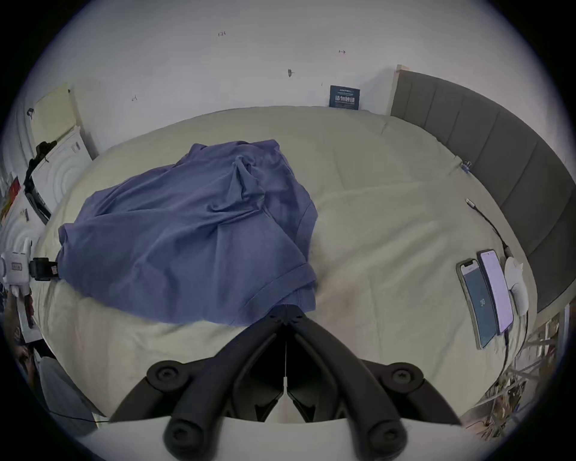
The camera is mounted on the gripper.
What is the distance between the camera and the point at column 409, row 353?
1) 119 millimetres
2) 56 millimetres
Answer: 1
If I'm looking through this camera, how far away is the point at column 411, row 261?
1) 96 millimetres
2) 181 millimetres
Answer: 2
In this photo, does the point at column 263, row 344 lie less than 100 millimetres from the point the shot was taken from?
1) Yes
2) No
Answer: 1
What is the depth value of the point at column 290, row 99?
1) 749 millimetres
2) 1411 millimetres
3) 398 millimetres
Answer: 1
